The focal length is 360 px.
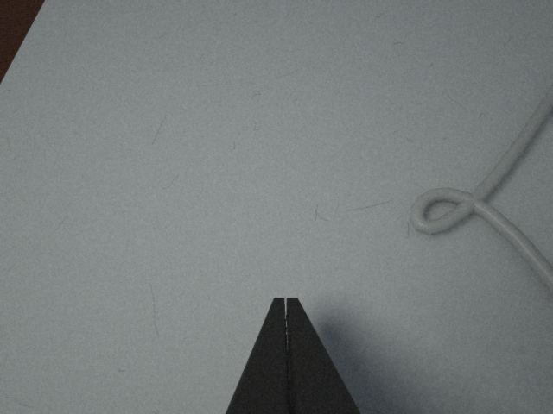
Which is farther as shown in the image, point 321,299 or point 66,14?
point 66,14

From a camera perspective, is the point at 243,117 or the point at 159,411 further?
the point at 243,117

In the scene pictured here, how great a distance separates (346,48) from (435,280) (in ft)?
0.478

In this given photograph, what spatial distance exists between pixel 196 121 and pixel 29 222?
4.11 inches

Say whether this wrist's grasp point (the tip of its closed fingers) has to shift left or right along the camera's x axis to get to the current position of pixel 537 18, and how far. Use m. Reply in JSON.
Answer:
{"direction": "right", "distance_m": 0.144}

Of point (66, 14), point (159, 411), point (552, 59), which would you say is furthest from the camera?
point (66, 14)

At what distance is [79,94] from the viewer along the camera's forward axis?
9.35 inches

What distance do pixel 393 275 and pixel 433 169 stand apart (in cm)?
5.6

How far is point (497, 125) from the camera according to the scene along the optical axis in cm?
17.5

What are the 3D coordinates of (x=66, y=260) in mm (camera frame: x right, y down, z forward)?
(-104, 26, 178)

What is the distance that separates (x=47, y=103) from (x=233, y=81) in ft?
0.414

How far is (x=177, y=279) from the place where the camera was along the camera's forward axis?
0.164 meters

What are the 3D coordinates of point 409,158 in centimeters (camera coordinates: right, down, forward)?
(6.4, -2.4, 17.5)

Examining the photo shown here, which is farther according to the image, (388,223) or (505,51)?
(505,51)

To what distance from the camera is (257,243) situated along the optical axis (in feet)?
0.545

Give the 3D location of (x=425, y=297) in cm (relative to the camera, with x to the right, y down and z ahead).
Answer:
(5.9, 3.6, 14.3)

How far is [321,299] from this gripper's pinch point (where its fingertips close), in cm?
3.0

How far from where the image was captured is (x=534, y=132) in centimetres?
16.4

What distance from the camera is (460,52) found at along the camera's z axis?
202 millimetres

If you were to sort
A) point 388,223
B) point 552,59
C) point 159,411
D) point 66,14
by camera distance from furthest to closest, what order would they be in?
point 66,14 > point 552,59 > point 388,223 > point 159,411

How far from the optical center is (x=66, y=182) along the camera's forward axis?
0.665 feet

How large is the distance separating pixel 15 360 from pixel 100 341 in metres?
0.039

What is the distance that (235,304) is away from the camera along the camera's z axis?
15.4 cm

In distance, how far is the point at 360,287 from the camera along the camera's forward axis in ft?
0.489

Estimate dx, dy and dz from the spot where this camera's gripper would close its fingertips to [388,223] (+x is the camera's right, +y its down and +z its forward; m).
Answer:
(0.047, -0.027, 0.036)

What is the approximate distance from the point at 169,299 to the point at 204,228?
36mm

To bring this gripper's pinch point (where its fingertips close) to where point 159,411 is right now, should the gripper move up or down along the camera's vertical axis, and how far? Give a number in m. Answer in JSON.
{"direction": "down", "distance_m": 0.044}
